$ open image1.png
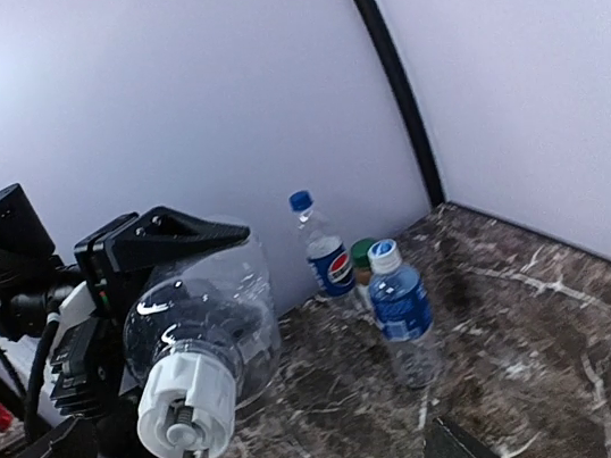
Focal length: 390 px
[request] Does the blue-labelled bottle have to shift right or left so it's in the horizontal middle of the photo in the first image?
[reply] left
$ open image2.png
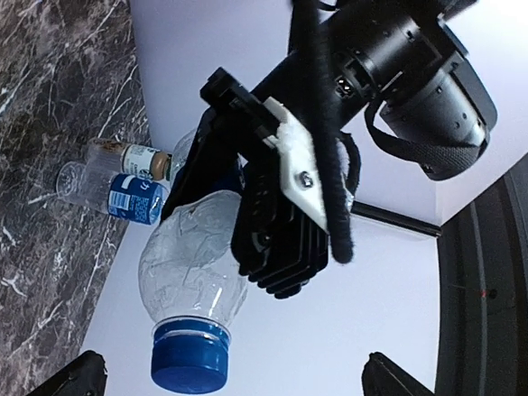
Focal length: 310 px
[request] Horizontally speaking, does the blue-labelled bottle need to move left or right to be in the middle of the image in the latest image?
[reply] right
